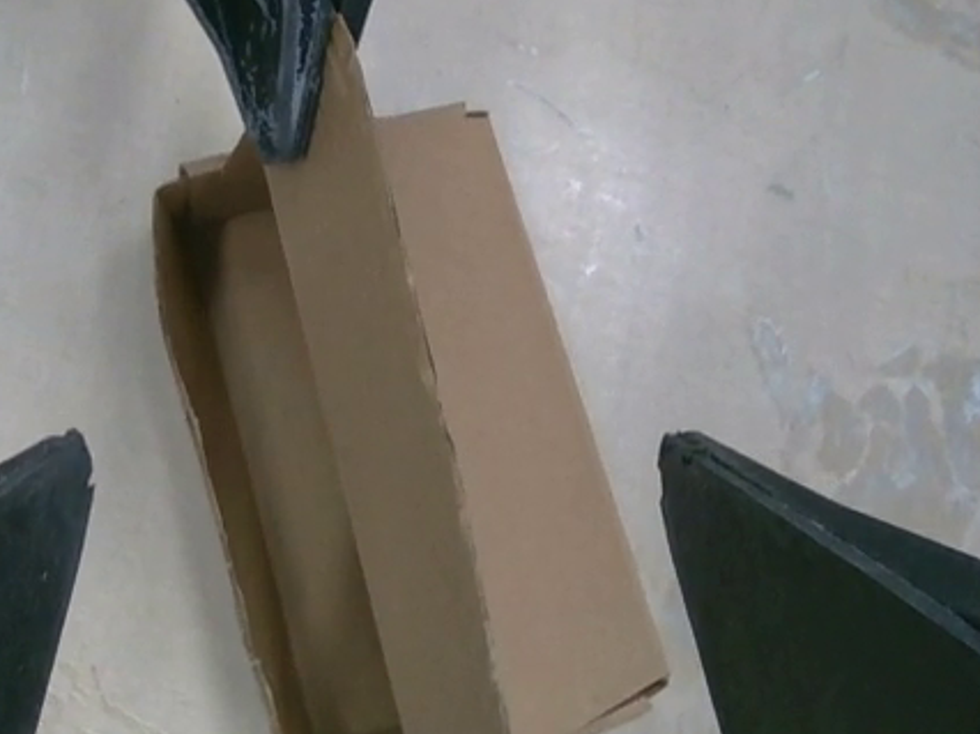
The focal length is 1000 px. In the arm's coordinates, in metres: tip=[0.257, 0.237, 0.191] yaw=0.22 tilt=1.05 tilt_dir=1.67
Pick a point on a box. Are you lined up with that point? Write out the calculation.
Box: at (454, 647)
Going straight down, the gripper lands at: (268, 455)
Offset right in the image ≈ 0.031 m
Offset up in the image ≈ -0.043 m
Image right, in the arm's axes = (cos(yaw), sin(yaw)) = (cos(0.22), sin(0.22)) = (0.976, 0.218)
Image up, in the arm's axes = (-sin(yaw), cos(yaw)) = (-0.218, 0.976)
Move = offset right · image right + offset up · image up = 0.031 · (0.976, 0.218) + (-0.043) · (-0.218, 0.976) = (0.040, -0.035) m
New position = tip + move = (0.257, 0.237) + (0.040, -0.035) = (0.297, 0.202) m
Distance to move = √(0.040² + (-0.035)²) = 0.053 m
Lined up (within 0.02 m)? 0.053 ≥ 0.02, so no
